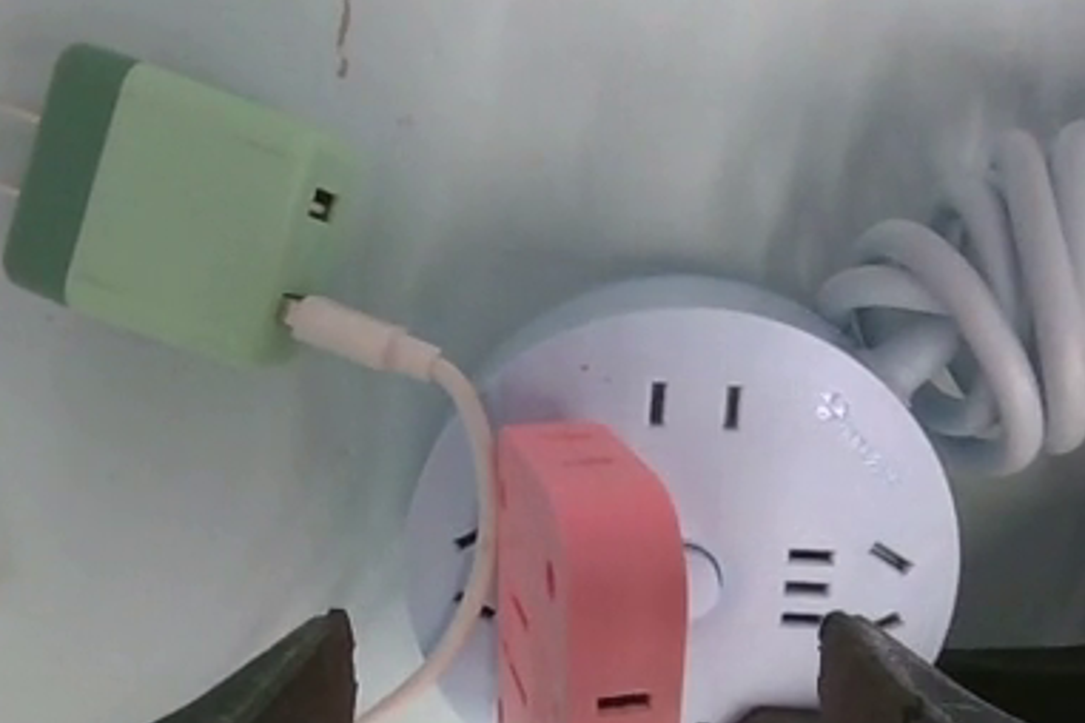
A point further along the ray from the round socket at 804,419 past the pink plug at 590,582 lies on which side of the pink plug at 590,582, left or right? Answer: left
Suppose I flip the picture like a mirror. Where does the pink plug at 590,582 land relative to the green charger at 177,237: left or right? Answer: left
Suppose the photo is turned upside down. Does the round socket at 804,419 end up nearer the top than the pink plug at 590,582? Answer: no
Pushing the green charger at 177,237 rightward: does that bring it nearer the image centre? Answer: yes
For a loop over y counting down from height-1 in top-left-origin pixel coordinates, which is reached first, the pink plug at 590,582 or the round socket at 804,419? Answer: the pink plug
